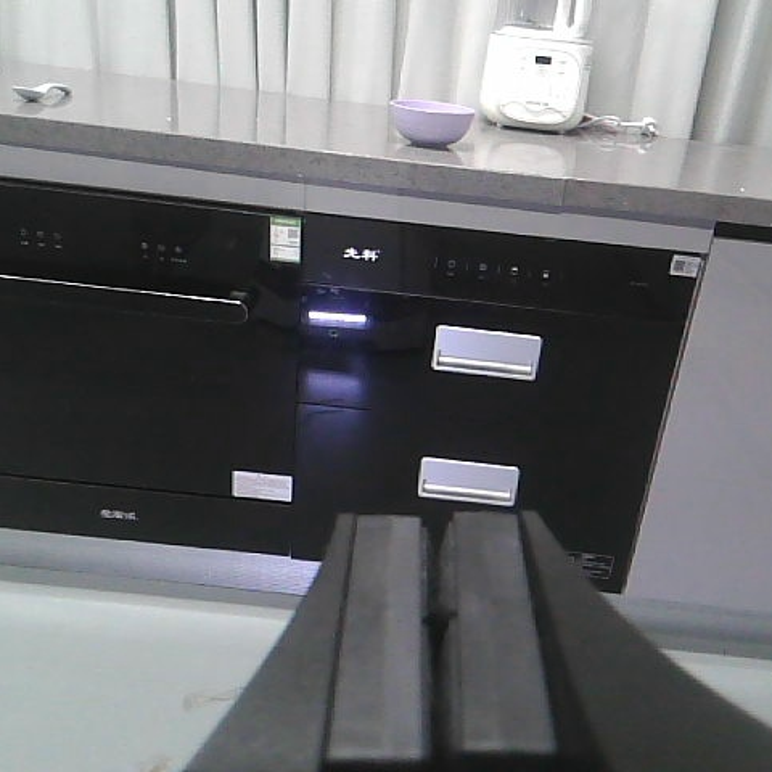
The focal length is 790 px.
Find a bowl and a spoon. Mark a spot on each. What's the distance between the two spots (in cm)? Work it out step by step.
Bowl: pixel (431, 123), depth ≈ 118.6 cm
Spoon: pixel (41, 92), depth ≈ 122.9 cm
Offset in the image plane ≈ 60.1 cm
Depth offset = 122.9 - 118.6 = 4.3 cm
Distance = sqrt(offset in the image plane^2 + depth offset^2) = sqrt(60.1^2 + 4.3^2) = 60.3 cm
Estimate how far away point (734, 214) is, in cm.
112.4
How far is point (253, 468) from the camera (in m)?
1.32
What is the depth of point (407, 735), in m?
0.07
